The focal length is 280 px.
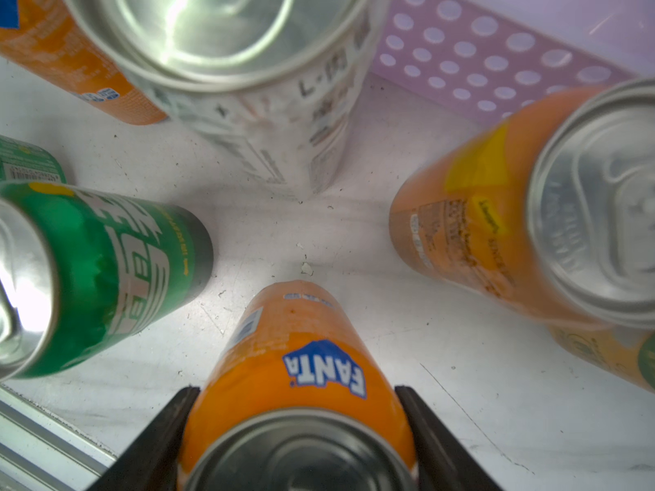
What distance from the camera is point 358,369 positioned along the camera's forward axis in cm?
7.0

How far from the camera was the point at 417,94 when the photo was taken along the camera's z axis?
0.18 metres

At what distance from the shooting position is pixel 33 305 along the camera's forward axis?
0.07 meters

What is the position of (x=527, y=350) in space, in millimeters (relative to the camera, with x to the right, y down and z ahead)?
(128, 64, 194)

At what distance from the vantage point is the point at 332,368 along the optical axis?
6.7cm

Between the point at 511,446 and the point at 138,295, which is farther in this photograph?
the point at 511,446

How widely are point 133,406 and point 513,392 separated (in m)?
0.26

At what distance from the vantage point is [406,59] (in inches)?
6.10

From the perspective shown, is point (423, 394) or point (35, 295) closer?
point (35, 295)

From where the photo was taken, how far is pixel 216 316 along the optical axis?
0.19 meters

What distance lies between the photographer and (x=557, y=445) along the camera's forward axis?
0.646 ft

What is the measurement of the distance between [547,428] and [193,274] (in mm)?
243

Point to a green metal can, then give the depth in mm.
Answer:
[84, 273], 80 mm

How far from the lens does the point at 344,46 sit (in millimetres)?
51

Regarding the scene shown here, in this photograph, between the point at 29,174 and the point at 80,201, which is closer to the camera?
the point at 80,201

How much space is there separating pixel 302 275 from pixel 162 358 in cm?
11.6

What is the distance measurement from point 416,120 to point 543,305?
13.7 centimetres

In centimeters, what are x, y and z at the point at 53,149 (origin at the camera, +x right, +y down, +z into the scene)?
(-19.9, -6.4, 17.7)
